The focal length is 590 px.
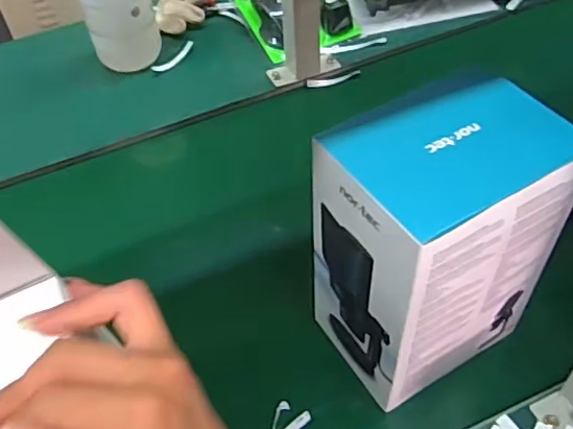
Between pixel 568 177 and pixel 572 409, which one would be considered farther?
pixel 572 409

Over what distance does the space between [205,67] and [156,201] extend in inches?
9.71

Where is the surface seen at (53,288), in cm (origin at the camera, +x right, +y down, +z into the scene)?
(-12.6, 4.0, 31.8)

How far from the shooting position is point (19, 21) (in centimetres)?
185.7

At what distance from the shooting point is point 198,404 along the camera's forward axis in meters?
0.285

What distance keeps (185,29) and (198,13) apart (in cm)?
4.3

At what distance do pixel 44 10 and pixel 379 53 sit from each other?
140.1 cm

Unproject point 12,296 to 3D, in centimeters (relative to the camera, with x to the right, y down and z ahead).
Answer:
(-14.8, 4.4, 31.4)

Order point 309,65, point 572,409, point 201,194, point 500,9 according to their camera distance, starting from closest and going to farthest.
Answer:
point 572,409
point 201,194
point 309,65
point 500,9

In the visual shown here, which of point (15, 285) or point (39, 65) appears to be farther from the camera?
point (39, 65)

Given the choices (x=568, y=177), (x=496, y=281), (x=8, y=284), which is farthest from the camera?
(x=496, y=281)

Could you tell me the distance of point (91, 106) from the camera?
0.823 meters

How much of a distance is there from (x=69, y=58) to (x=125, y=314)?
741 mm

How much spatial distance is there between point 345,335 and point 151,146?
1.358 ft

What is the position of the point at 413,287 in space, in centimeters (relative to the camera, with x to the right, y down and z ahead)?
(8.0, 4.6, 37.6)

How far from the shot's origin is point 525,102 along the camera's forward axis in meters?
0.424

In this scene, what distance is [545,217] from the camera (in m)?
0.405

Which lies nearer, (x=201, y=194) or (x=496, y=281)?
(x=496, y=281)

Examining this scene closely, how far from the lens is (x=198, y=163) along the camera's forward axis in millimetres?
785

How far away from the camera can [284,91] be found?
842 mm

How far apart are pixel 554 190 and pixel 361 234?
4.92 inches

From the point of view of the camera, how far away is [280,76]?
0.846 m

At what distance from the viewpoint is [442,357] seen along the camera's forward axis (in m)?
0.492
